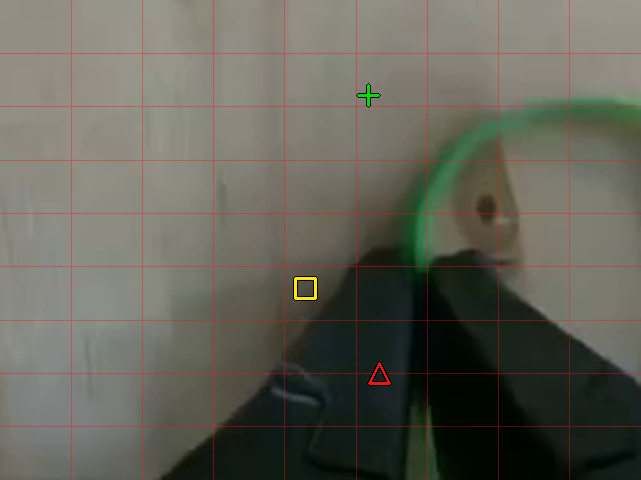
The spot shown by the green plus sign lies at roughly 3.9 in from the camera.
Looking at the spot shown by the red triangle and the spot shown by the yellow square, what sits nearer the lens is the spot shown by the red triangle.
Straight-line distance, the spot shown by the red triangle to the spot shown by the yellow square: 1.0 in.
